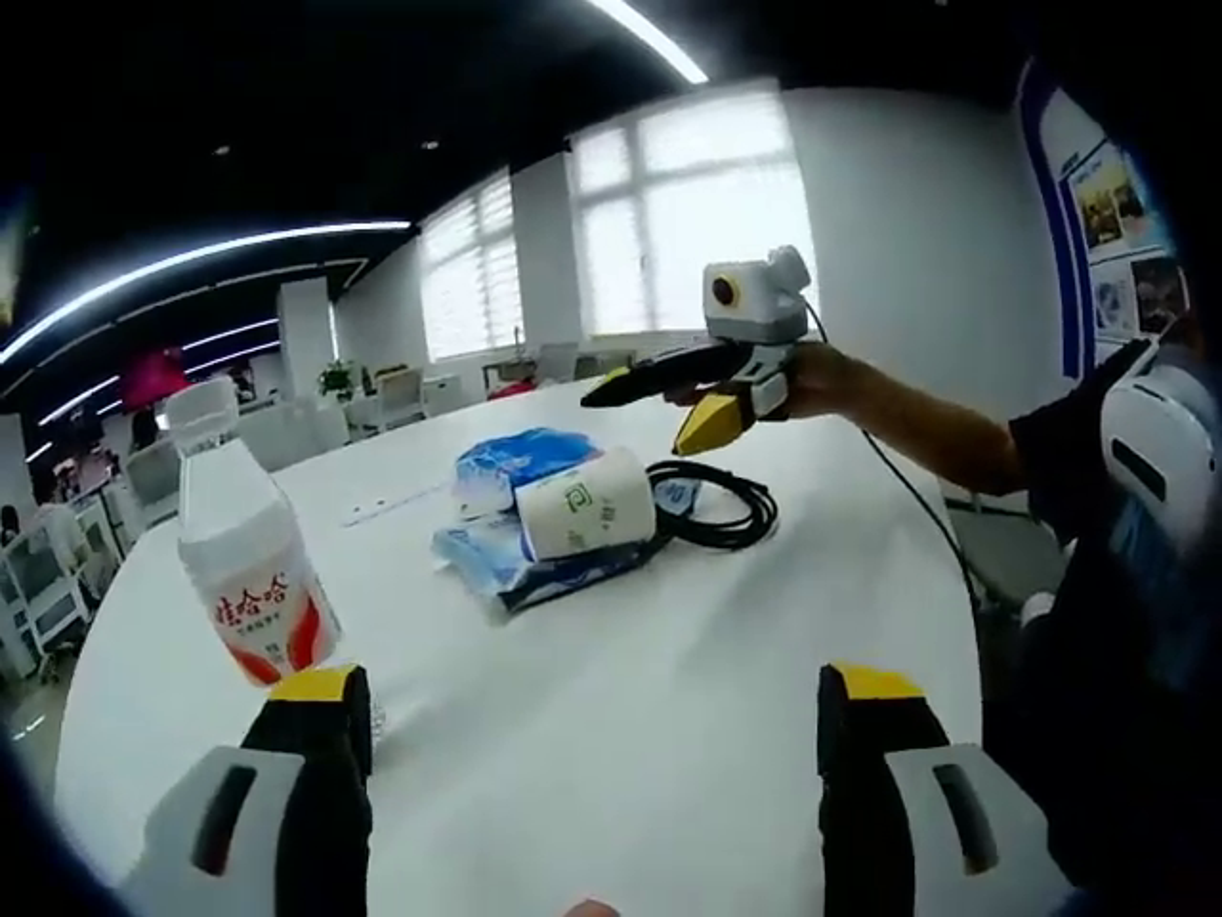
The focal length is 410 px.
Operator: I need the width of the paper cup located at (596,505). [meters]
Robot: approx. 0.056 m
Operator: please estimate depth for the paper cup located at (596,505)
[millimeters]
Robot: approx. 261 mm
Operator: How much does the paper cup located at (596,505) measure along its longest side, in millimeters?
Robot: approx. 88 mm
